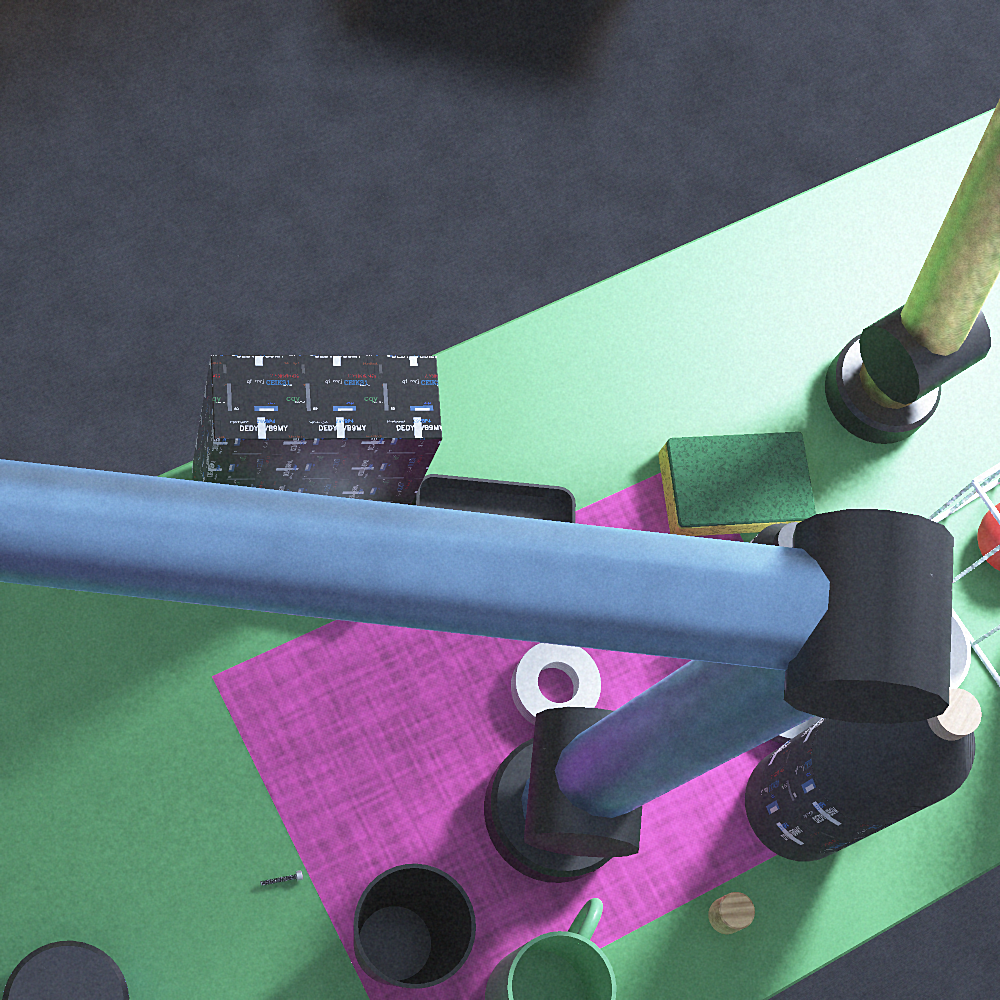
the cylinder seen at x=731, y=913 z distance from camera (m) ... 1.56
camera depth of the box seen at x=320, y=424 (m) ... 1.42
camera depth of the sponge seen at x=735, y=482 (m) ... 1.67
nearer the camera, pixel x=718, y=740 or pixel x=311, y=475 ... pixel x=718, y=740
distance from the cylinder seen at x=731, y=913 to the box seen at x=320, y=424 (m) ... 0.48
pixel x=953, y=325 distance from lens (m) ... 1.59
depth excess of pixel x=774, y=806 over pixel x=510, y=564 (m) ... 0.51
